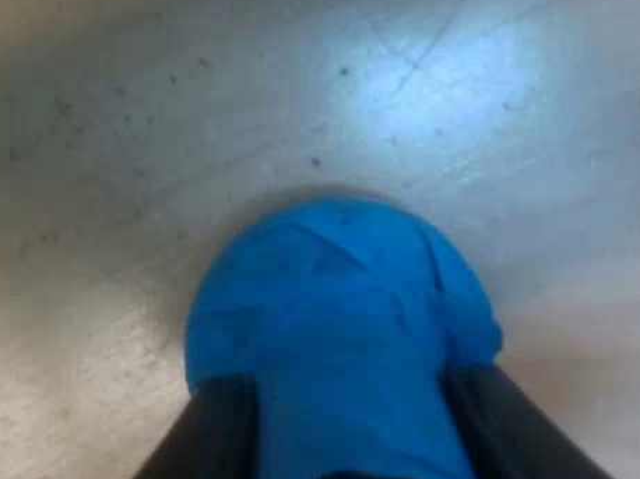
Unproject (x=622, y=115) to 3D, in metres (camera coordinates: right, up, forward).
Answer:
(0.050, 0.021, 0.143)

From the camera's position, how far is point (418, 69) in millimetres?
138

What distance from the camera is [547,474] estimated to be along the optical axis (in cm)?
8.5

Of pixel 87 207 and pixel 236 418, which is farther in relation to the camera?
pixel 87 207

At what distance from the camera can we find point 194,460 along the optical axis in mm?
92

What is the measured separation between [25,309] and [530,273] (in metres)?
0.087

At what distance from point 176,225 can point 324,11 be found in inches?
1.66

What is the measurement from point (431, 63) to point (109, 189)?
0.056 metres

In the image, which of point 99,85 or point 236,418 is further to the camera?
point 99,85

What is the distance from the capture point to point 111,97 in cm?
13.5

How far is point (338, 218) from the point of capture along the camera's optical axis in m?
0.131

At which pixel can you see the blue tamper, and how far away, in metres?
[334,295], 0.118 metres

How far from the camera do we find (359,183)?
0.142 meters

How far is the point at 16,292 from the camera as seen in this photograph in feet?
0.465

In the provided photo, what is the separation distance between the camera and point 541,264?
0.488 ft

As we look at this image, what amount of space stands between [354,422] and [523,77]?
0.074m

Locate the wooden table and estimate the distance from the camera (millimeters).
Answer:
(62, 99), 134 millimeters

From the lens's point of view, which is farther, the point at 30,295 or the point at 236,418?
the point at 30,295

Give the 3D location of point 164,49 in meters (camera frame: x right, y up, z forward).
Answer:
(-0.024, 0.030, 0.133)
